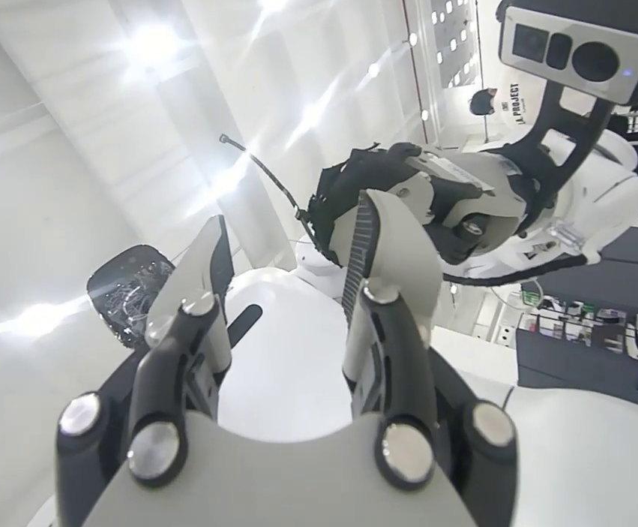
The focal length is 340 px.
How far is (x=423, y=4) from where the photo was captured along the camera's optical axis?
21.034 feet

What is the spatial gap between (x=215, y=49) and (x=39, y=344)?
4.995 m

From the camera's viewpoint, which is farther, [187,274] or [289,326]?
[289,326]

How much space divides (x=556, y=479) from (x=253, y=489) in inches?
10.52

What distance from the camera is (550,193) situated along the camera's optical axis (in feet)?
0.706

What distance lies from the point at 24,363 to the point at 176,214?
2858 mm

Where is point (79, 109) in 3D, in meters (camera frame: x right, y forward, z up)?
(-3.317, 4.008, 2.111)

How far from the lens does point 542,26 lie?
0.468ft

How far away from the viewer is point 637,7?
0.401 ft

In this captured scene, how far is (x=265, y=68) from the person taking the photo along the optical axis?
5211 millimetres

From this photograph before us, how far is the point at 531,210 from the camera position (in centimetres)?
22.0

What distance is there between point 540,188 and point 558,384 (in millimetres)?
5457

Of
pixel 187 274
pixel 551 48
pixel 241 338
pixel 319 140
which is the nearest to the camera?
pixel 187 274

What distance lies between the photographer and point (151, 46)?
4.497 metres

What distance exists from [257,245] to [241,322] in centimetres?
572.9

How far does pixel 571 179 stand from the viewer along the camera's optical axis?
0.756 ft

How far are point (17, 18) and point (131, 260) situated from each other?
5.340 m

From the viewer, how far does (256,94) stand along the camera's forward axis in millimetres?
5235

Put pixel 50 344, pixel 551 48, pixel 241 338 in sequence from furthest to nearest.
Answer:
1. pixel 50 344
2. pixel 241 338
3. pixel 551 48

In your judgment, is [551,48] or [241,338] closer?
[551,48]

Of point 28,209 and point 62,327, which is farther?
point 62,327

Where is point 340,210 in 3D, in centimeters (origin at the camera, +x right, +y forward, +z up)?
(0.9, 14.9, 2.5)

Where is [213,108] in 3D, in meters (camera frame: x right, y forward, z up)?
(-1.801, 5.157, 2.633)
